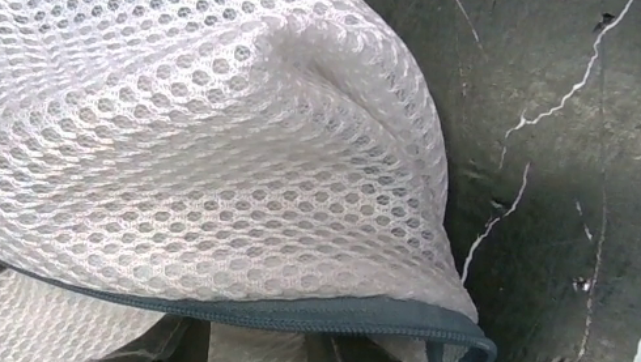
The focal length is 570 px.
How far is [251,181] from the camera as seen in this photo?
0.115 meters

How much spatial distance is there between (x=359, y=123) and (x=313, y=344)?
48 millimetres

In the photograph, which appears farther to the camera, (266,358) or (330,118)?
(266,358)

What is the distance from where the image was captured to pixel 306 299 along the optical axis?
0.114 meters

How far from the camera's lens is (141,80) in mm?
106

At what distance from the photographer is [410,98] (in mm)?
129

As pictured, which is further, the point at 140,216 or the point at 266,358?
the point at 266,358

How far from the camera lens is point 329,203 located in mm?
118

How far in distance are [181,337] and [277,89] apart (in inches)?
2.10

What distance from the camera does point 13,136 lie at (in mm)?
109

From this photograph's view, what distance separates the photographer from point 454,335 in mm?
116

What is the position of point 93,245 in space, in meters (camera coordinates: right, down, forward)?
(-0.046, 0.013, 0.112)

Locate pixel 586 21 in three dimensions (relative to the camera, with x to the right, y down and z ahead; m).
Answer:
(0.059, -0.035, 0.133)

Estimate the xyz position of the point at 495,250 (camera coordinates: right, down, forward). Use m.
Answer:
(0.042, 0.017, 0.138)

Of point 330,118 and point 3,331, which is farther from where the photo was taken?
point 3,331

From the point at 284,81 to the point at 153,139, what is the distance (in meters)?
0.027

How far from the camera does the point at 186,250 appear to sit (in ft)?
0.371

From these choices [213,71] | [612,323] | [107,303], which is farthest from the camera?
[107,303]

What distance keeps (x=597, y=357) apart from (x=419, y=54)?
8.3 centimetres

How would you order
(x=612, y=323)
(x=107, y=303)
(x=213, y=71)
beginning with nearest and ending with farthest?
(x=213, y=71) < (x=612, y=323) < (x=107, y=303)

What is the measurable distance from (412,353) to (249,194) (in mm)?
51

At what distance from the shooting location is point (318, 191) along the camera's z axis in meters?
0.118

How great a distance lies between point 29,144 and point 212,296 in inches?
1.84
